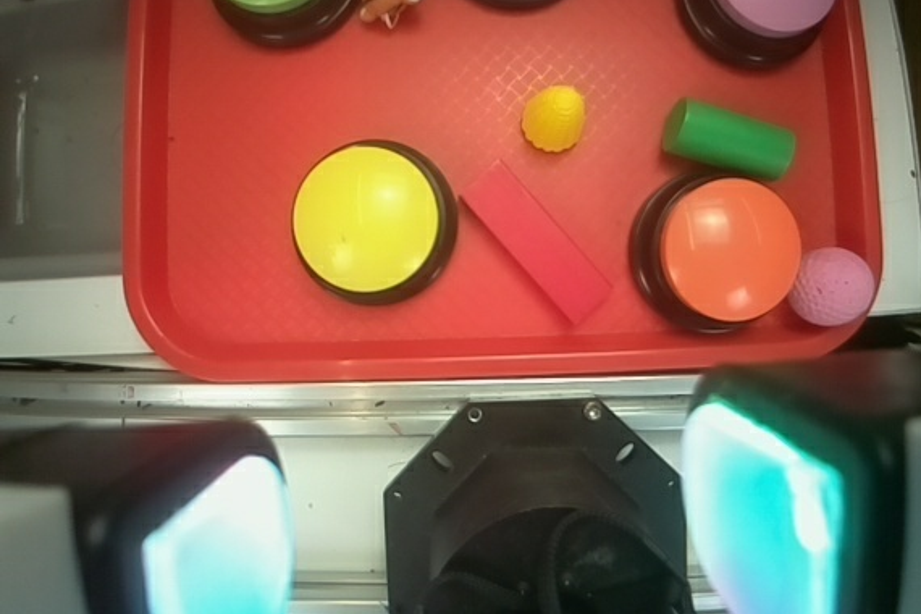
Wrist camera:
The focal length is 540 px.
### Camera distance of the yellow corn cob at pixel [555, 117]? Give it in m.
approximately 0.270 meters

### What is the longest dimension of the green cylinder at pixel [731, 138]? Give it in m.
approximately 0.068 meters

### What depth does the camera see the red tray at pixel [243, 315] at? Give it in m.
approximately 0.287 meters

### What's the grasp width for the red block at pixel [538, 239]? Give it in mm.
approximately 29 millimeters

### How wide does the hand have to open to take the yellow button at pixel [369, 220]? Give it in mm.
approximately 81 millimeters

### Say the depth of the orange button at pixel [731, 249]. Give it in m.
approximately 0.257 meters

